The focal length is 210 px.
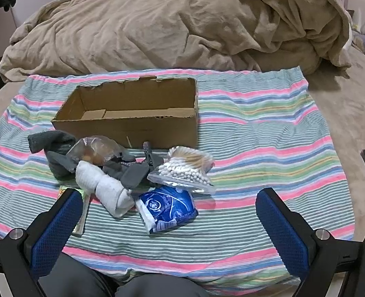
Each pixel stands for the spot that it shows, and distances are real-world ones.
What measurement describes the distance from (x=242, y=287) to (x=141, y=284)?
13.8 cm

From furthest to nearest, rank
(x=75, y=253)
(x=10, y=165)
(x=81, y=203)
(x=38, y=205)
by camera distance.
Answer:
(x=10, y=165), (x=38, y=205), (x=75, y=253), (x=81, y=203)

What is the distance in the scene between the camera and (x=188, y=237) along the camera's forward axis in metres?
0.269

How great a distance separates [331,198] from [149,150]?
309mm

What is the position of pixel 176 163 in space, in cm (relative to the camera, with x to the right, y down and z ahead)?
(-0.8, 2.1, 29.0)

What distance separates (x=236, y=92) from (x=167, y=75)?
0.562ft

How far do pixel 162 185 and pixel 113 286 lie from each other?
0.183 m

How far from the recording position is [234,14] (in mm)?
426

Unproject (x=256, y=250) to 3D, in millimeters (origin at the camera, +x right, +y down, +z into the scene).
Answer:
(102, 140, 251)

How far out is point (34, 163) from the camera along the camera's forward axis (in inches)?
13.13

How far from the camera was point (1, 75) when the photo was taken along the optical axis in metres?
0.643

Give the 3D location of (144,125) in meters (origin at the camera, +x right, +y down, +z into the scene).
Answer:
(-0.057, -0.035, 0.312)

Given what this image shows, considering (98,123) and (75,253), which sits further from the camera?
(98,123)

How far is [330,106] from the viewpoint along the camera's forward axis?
481 millimetres

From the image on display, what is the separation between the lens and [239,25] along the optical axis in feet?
1.435

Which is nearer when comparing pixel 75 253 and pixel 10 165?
pixel 75 253

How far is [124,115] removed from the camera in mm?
424

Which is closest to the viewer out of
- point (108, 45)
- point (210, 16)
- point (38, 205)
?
point (38, 205)

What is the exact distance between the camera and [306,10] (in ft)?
1.179

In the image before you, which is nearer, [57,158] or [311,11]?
[57,158]

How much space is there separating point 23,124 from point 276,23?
70.0cm

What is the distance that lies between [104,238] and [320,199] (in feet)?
1.081

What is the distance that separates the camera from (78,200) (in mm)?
103
